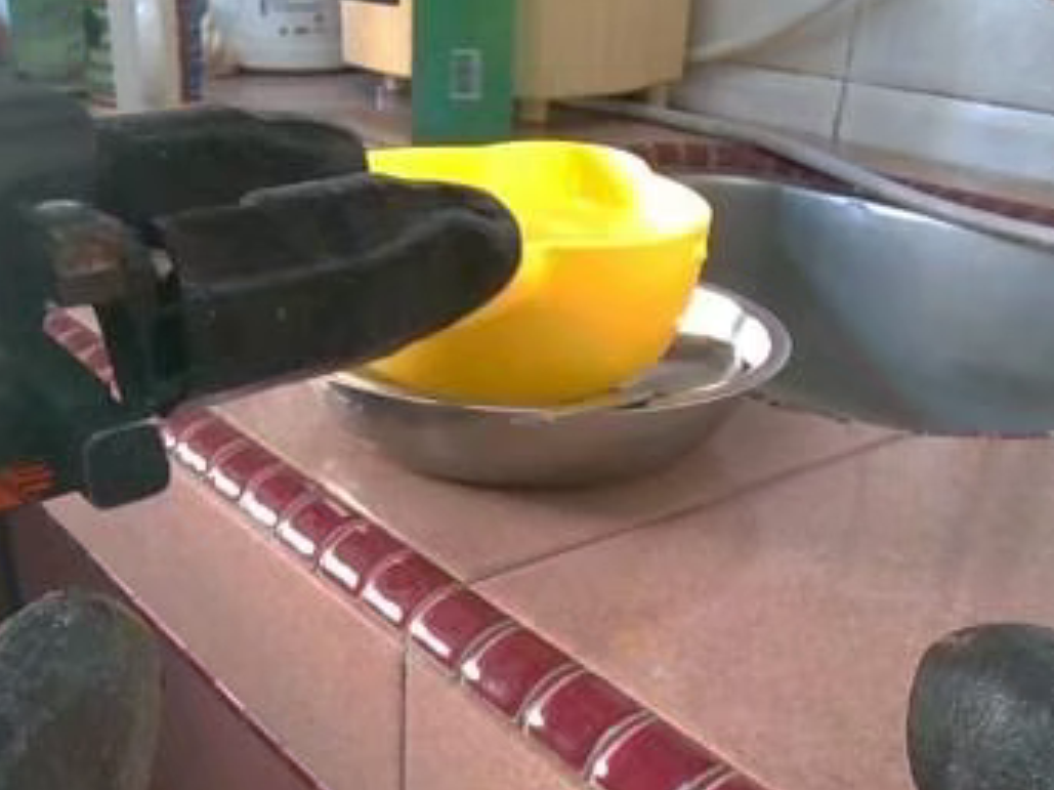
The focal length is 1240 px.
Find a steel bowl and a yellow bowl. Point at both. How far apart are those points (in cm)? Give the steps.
Steel bowl: pixel (616, 434), depth ≈ 29.2 cm
Yellow bowl: pixel (606, 262), depth ≈ 28.6 cm
Offset across the image ≈ 3.9 cm
Depth offset = 29.2 - 28.6 = 0.6 cm
Total distance = sqrt(offset across the image^2 + depth offset^2) = sqrt(3.9^2 + 0.6^2) = 3.9 cm
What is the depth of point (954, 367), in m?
0.67
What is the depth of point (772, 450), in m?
0.34
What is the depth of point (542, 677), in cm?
24.2
